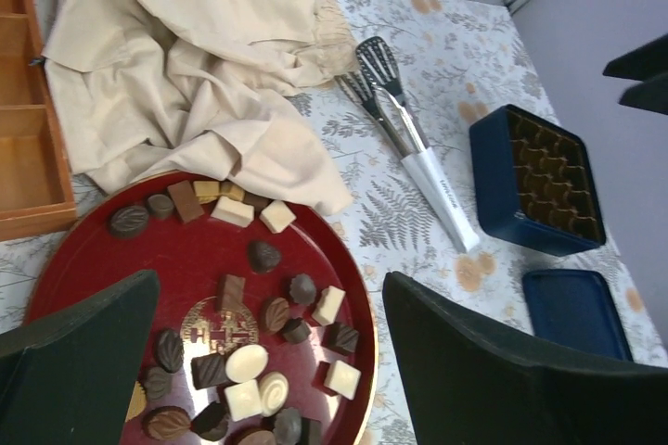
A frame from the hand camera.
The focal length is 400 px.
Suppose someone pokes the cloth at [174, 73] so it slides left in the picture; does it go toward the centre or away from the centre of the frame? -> Away from the centre
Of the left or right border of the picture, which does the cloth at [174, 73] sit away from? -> Right
